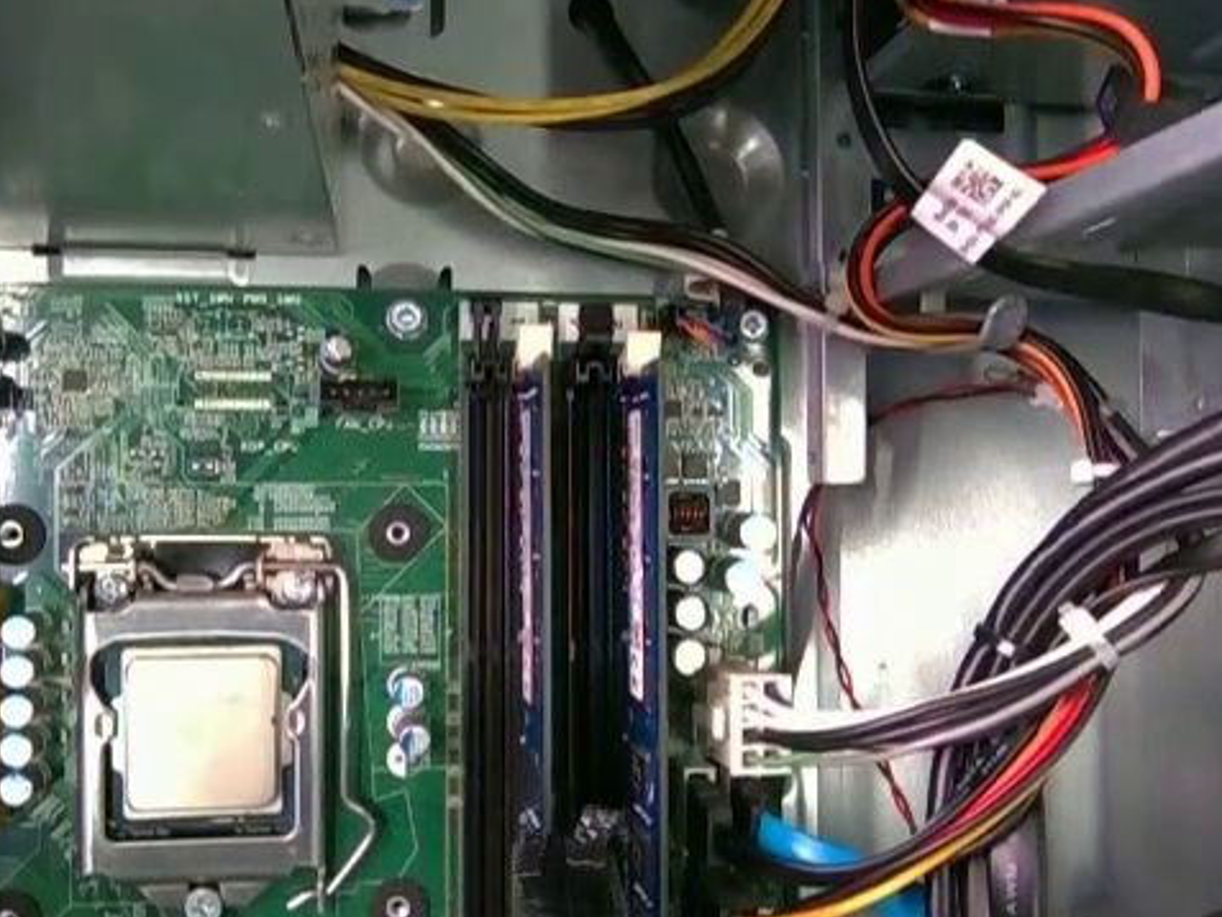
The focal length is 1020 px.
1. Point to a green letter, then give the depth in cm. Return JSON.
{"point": null, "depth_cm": null}
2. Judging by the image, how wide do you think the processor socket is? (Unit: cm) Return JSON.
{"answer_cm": 3.1}
